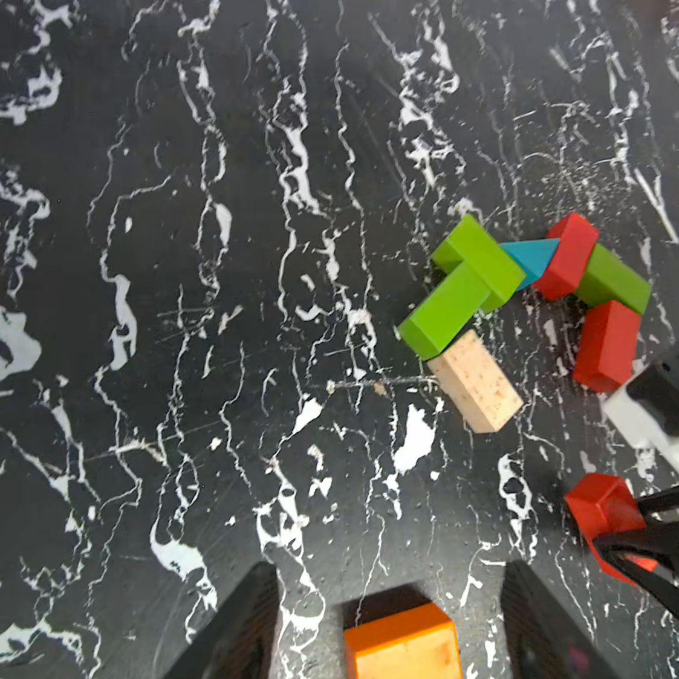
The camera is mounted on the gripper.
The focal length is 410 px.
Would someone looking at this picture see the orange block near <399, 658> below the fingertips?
Yes.
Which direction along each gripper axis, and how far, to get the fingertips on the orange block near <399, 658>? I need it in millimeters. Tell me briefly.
Go 4 millimeters right, 142 millimeters down and 62 millimeters forward.
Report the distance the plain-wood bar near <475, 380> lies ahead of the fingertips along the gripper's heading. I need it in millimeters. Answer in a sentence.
Looking down the gripper's axis, the fingertips are behind the plain-wood bar near <475, 380> by 166 millimeters.
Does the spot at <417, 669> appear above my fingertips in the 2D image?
No.
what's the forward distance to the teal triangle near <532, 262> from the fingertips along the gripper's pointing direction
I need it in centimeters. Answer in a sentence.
The along-axis distance from the fingertips to the teal triangle near <532, 262> works out to 22.9 centimeters.
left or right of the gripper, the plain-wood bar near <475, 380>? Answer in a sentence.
Relative to the end effector, the plain-wood bar near <475, 380> falls on the right.
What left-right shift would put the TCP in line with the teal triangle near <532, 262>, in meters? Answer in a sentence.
Laterally, the teal triangle near <532, 262> lies away from the gripper tips by 0.101 meters right.
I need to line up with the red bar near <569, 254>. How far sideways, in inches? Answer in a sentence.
For the fingers to line up with the red bar near <569, 254>, the hand should shift 5.3 inches right.
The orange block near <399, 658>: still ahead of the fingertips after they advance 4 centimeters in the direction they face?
yes
